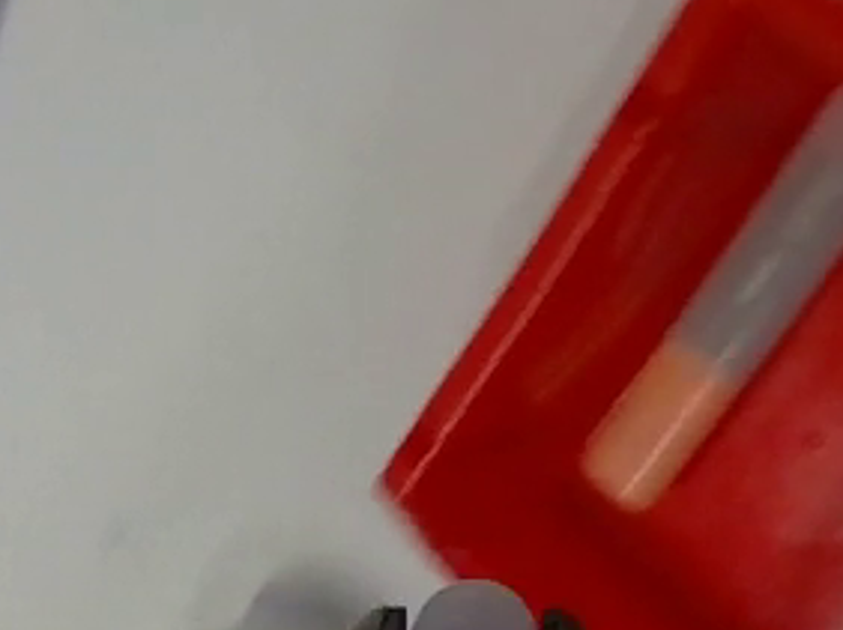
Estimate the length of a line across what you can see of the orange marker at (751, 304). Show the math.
True size: about 2.1 cm
Edge pixels: (711, 276), (785, 327)
Apparent size = sqrt((785 - 711)^2 + (327 - 276)^2) = 90 px
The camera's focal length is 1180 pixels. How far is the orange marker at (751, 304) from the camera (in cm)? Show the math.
Distance from the camera = focal length * true size / apparent size = 1180 * 2.1 / 90 = 27.5 cm
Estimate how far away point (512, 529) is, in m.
0.306
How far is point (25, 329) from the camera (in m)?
0.452
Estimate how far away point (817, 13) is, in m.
0.194
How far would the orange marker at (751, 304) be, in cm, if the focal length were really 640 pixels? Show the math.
Distance from the camera = focal length * true size / apparent size = 640 * 2.1 / 90 = 14.9 cm
